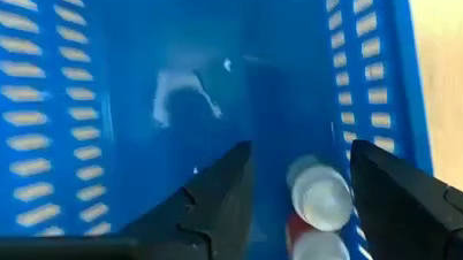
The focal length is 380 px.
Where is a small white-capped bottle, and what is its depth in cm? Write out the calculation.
Position in the image: (318, 185)
Endpoints: (298, 214), (338, 174)
Span in pixels = √((338 - 298)² + (214 - 174)²) = 57 px
True span ≈ 1.6 cm
Depth = focal length · true span / span in pixels = 380 · 1.6 / 57 = 10.7 cm
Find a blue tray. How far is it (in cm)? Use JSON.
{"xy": [180, 23], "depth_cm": 14.7}
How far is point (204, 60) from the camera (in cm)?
14.7
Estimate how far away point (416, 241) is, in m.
0.070
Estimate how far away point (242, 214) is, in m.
0.089
